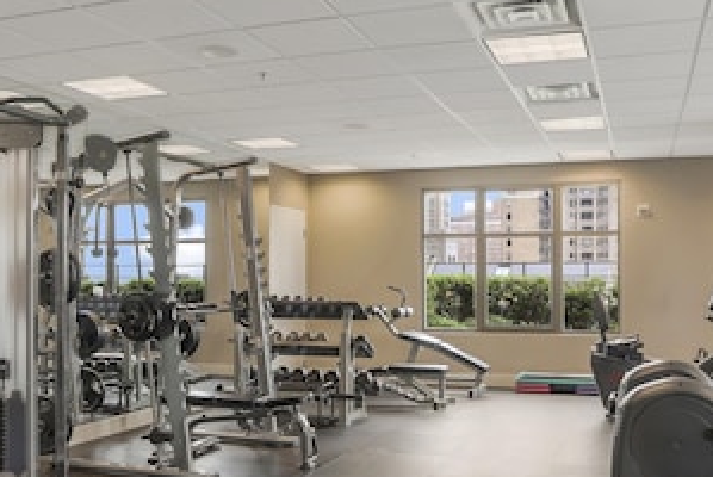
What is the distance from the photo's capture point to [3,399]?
14.0 feet

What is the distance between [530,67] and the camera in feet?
19.7

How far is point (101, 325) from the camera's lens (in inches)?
279

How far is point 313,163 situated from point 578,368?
4188 millimetres

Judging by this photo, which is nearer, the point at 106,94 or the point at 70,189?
the point at 70,189

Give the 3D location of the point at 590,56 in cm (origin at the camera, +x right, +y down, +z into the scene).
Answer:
(159, -123, 566)

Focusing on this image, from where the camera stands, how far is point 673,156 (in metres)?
9.89

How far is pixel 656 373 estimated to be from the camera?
13.7 ft

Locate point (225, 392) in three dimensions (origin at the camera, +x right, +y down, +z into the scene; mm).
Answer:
(-930, 1100, 5829)

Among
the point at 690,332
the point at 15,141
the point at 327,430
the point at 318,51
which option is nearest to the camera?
the point at 15,141

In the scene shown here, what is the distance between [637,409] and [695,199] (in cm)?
716

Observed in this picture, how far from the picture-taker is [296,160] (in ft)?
33.6

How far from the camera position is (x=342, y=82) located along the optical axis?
20.9ft

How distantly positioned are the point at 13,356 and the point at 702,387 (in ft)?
11.0

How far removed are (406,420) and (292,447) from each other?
1580 millimetres

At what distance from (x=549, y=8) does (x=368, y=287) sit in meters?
6.77

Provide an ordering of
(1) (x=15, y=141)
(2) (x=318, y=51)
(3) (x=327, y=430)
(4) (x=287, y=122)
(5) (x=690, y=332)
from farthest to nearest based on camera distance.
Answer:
1. (5) (x=690, y=332)
2. (4) (x=287, y=122)
3. (3) (x=327, y=430)
4. (2) (x=318, y=51)
5. (1) (x=15, y=141)

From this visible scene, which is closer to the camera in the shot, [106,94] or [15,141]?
[15,141]

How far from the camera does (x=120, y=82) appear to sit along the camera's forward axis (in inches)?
254

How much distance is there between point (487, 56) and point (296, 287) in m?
6.02

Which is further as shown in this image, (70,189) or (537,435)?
(537,435)

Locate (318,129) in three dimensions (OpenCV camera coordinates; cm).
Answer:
(-37, -106, 828)

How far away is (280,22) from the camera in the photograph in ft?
16.2
